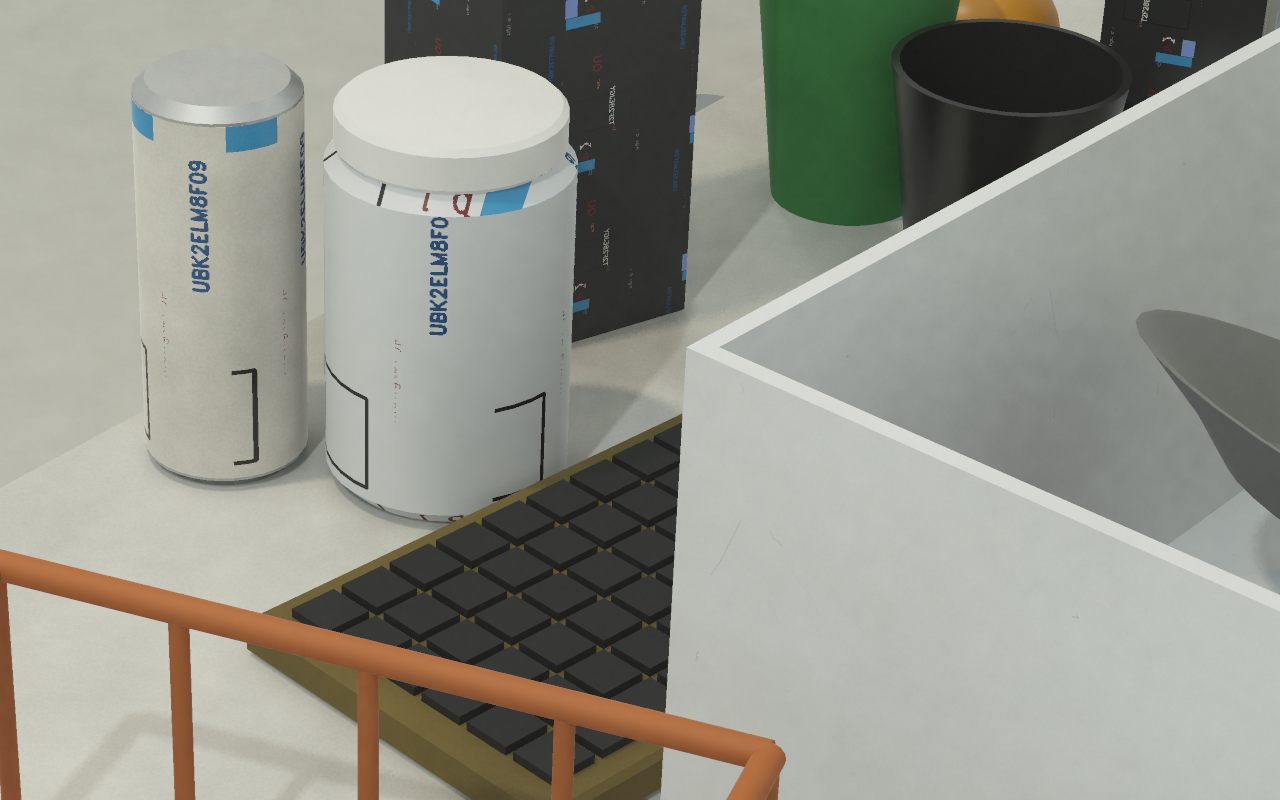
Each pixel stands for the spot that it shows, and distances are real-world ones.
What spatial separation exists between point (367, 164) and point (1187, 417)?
0.873ft

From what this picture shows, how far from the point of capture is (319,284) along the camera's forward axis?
2434 millimetres

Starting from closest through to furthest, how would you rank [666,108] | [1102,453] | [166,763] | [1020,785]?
[1020,785] < [166,763] < [1102,453] < [666,108]

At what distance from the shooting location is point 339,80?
276.5cm

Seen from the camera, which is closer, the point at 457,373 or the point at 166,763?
the point at 166,763

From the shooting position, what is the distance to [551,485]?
3.265 feet

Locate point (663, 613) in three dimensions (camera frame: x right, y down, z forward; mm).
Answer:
(7, 63, 938)

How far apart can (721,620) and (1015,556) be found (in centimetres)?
9.9

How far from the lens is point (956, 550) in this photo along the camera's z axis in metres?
0.726

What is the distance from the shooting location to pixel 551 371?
993 mm

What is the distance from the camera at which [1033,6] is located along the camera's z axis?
126.1 cm

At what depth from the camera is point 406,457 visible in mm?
989

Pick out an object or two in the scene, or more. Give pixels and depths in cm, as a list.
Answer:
- jar (447, 284): 95.7 cm

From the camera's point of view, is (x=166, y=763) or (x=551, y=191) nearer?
(x=166, y=763)

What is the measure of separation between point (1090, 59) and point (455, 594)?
35.1 cm

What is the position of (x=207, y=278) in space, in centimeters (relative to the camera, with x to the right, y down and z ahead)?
(-13.4, -3.8, 97.7)

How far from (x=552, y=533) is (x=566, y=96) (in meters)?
0.168

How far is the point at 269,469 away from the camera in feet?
3.339
